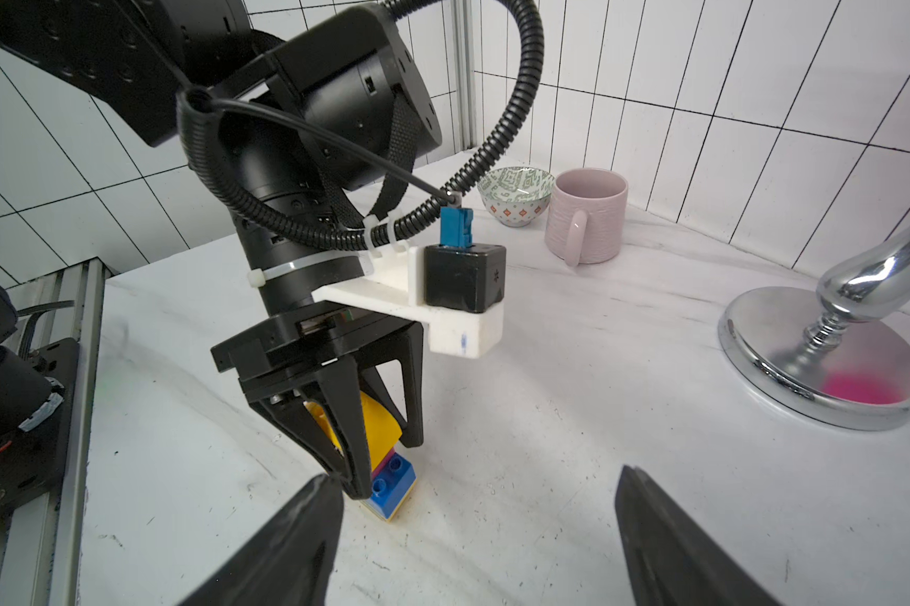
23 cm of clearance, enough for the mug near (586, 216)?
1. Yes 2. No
1. Yes
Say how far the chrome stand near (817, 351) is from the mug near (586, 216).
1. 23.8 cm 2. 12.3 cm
1. 23.8 cm
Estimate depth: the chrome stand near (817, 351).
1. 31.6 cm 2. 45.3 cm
1. 31.6 cm
